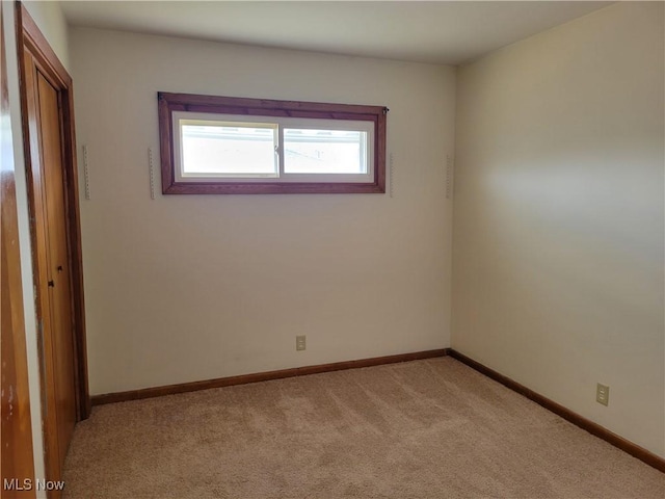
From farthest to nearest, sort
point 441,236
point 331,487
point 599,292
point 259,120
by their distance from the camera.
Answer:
1. point 441,236
2. point 259,120
3. point 599,292
4. point 331,487

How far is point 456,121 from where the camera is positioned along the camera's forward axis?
3.82 metres

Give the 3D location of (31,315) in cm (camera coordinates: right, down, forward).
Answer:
(-112, 25, 172)

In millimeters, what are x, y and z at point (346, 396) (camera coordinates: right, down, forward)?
(98, 1025, 3219)

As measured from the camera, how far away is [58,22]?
2.48 m

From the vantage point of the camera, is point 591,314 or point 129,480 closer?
point 129,480

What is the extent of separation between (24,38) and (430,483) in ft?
8.47

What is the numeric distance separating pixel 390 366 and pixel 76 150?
9.01ft

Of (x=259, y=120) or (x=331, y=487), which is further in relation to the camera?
(x=259, y=120)

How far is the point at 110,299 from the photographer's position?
307 centimetres

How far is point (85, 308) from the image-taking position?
301 centimetres

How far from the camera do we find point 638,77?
238cm

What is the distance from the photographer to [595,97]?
2.62m

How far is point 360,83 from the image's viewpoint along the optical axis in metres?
3.51

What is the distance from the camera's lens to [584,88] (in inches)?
106

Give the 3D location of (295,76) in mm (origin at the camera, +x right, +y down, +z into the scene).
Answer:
(-266, -1247, 3328)

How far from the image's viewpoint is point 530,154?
3.11m

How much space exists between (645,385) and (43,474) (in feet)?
9.39

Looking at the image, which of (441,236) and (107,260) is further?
(441,236)

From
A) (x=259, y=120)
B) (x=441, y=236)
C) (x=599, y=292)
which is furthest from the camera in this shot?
(x=441, y=236)

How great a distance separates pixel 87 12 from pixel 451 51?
7.77 ft

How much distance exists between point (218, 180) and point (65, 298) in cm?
121

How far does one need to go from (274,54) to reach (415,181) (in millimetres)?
1449
